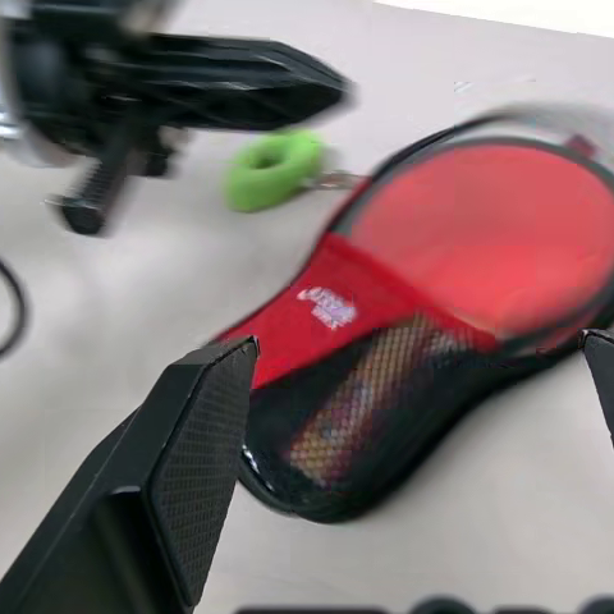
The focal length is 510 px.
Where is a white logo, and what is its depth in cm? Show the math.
Pixel: (326, 307)
Edge pixels: (317, 319), (335, 293)
Size in the image = √((335 - 317)² + (319 - 293)²) = 32 px
True size ≈ 1.5 cm
Depth = focal length × true size / size in the image = 510 × 1.5 / 32 = 23.9 cm
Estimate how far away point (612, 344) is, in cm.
9.4
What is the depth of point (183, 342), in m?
0.250
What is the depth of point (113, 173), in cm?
17.9
